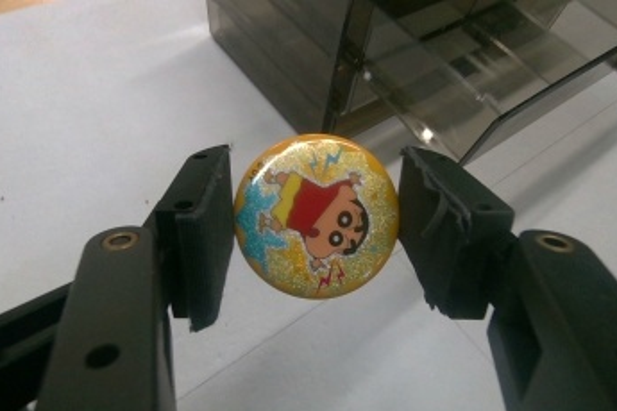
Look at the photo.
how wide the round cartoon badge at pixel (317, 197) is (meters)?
roughly 0.041 meters
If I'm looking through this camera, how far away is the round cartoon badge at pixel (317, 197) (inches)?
roughly 3.7 inches
